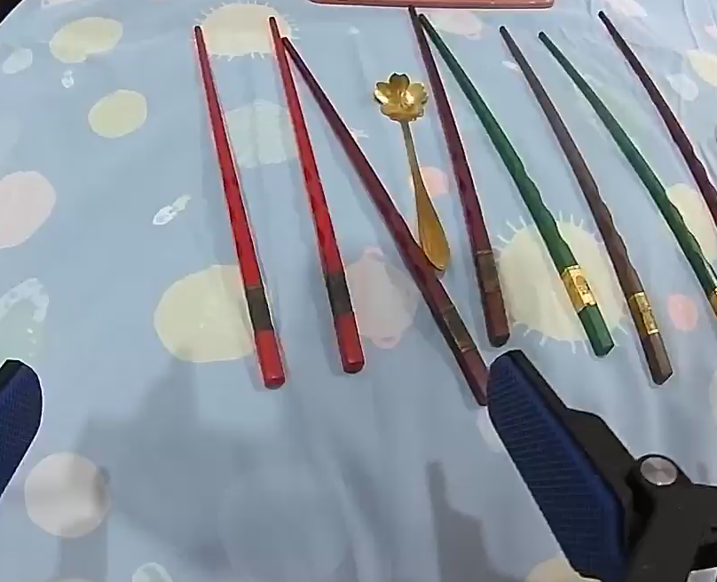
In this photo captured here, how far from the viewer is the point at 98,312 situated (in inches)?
7.93

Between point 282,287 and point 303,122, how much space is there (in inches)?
3.81

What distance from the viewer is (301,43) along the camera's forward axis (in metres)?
0.307

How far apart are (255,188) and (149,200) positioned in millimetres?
50

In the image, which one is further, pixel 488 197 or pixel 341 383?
pixel 488 197

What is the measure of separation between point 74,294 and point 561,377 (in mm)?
199

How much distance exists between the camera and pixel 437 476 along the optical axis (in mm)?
181

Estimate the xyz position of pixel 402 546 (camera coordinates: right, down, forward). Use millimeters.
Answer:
(17, 85, 167)

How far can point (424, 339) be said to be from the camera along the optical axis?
21.0 cm

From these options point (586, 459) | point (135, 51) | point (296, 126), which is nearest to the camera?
point (586, 459)

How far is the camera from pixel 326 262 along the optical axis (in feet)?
0.726

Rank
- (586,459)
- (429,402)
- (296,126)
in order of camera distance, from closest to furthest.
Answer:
(586,459) → (429,402) → (296,126)

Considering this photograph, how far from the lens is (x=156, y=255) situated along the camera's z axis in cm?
22.1

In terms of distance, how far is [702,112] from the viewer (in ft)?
0.967

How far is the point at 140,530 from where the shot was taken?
16.0 centimetres

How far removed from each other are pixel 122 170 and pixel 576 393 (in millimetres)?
228

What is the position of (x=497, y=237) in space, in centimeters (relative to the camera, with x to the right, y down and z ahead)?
(6.2, -2.2, 23.8)

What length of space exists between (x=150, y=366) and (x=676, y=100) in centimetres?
34.0

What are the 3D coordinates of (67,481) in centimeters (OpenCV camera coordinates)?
(-9.6, 7.1, 16.3)

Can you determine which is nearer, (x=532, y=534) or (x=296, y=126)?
(x=532, y=534)

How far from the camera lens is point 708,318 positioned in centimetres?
22.0

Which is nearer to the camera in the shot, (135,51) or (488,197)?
(488,197)
